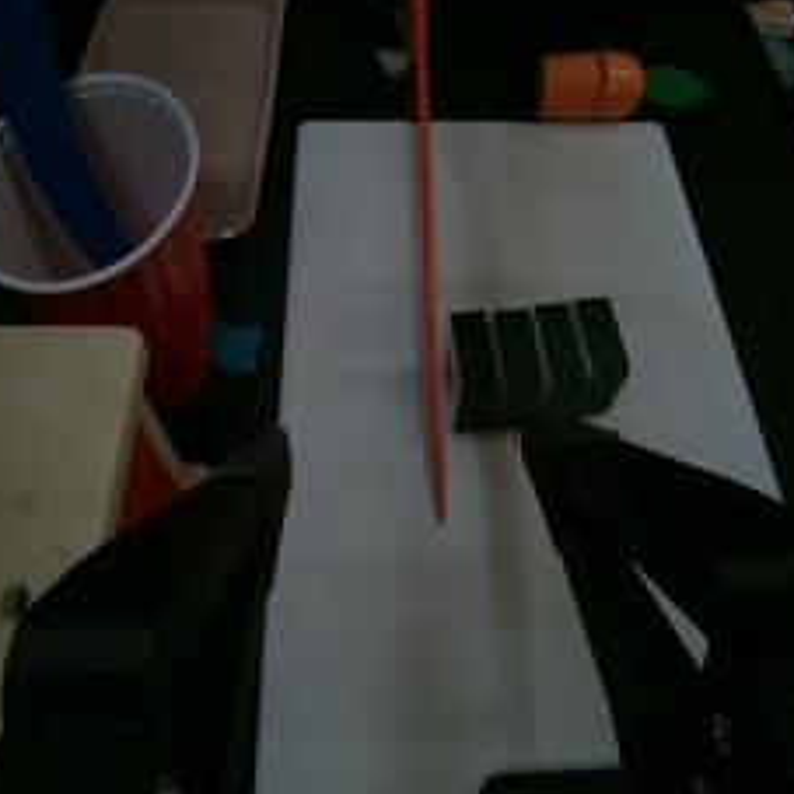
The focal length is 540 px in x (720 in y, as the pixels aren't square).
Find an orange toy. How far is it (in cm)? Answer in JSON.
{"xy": [582, 82], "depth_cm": 39.8}
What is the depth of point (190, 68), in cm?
44.3
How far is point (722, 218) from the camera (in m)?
0.38
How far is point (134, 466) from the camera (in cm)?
22.0
